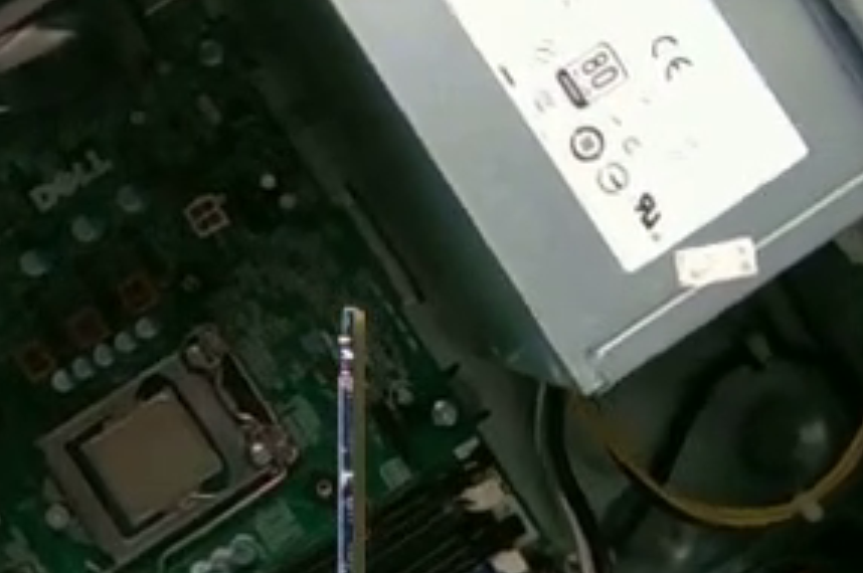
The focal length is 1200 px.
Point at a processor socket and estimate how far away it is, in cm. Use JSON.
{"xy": [185, 438], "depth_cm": 36.1}
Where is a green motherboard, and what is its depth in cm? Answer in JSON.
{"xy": [13, 354], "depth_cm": 36.3}
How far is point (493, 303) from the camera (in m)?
0.27
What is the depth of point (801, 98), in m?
0.23
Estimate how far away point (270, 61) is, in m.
0.37
